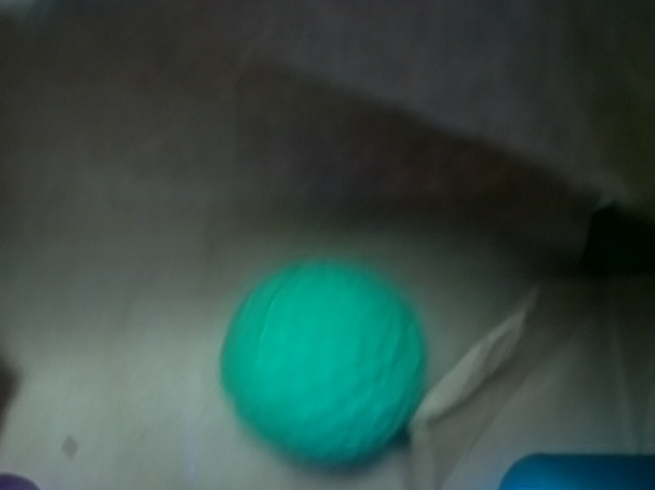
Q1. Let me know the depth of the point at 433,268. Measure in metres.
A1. 0.142 m

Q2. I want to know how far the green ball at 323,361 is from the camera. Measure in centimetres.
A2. 10.1 cm

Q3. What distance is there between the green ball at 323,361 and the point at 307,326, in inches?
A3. 0.3 in

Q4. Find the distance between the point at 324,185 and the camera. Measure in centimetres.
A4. 13.6 cm

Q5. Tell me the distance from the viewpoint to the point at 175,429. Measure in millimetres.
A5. 124 mm

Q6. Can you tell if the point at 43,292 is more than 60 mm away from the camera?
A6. yes

